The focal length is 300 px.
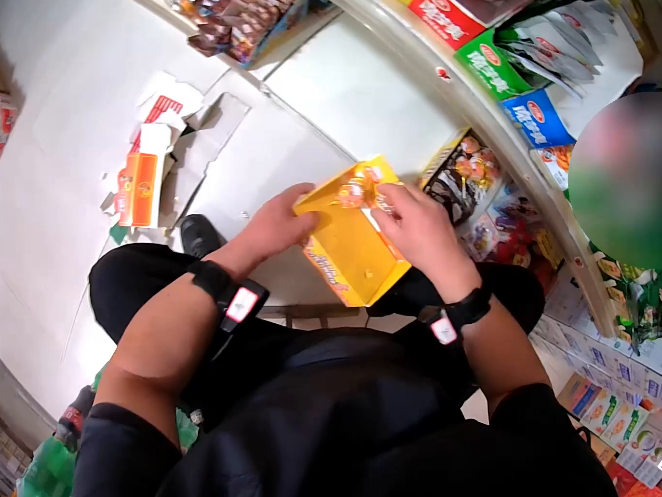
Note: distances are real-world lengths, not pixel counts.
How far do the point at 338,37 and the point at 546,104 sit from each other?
555 mm

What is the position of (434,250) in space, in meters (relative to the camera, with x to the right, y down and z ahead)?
(0.127, 0.003, 0.349)

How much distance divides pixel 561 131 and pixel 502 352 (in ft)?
0.91

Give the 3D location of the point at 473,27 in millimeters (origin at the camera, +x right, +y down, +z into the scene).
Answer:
(126, -200, 189)

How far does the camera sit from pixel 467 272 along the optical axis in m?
0.34

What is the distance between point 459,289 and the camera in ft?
1.14

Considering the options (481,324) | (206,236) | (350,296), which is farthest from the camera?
(206,236)

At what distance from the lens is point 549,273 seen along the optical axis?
68.4 cm

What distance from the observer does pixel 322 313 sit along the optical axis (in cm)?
88.5

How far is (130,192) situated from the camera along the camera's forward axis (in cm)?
66.6

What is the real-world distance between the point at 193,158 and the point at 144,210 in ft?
0.65

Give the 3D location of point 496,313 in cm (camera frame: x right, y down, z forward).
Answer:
(21.0, 8.5, 32.9)

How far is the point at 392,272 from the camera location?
513 mm

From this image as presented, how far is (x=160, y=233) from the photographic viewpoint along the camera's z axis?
0.73m

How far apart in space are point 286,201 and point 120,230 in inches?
22.37

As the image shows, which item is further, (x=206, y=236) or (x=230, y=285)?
(x=206, y=236)

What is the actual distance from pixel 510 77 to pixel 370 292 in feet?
1.24

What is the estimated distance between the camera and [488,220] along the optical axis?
25.65 inches

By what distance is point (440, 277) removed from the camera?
1.159 feet

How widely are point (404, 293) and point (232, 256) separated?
43.6cm

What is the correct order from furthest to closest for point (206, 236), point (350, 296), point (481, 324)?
point (206, 236), point (350, 296), point (481, 324)
